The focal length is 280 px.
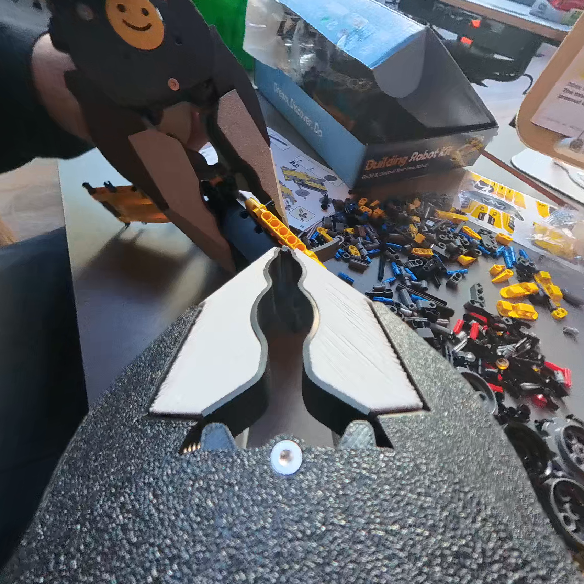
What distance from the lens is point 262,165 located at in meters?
0.185

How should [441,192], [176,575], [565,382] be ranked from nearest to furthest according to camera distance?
1. [176,575]
2. [565,382]
3. [441,192]

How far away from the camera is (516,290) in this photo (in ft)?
0.880

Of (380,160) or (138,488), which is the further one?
(380,160)

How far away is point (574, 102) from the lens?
1.061 feet

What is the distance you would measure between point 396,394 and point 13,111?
272mm

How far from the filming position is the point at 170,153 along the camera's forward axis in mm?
154

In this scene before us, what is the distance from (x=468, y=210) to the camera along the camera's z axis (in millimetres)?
349

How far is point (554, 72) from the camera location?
324 mm

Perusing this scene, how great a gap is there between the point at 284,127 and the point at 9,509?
48.7 centimetres

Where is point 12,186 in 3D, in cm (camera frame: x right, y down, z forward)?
(-119.3, -45.6, 114.7)

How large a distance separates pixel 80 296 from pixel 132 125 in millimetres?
134

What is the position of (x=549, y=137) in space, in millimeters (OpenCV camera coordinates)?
(323, -196, 342)

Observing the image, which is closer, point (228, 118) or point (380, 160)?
point (228, 118)

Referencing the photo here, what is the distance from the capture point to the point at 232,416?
68mm

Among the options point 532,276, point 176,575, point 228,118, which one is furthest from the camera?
point 532,276

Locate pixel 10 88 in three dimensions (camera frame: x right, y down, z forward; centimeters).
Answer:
(-17.5, -12.7, 16.4)

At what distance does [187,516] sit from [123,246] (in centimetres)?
24.5

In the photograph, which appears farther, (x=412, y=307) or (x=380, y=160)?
(x=380, y=160)

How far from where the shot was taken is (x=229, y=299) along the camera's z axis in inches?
3.88

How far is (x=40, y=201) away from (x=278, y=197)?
4.666 ft

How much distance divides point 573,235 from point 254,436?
15.46 inches

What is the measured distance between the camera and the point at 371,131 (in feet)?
1.239
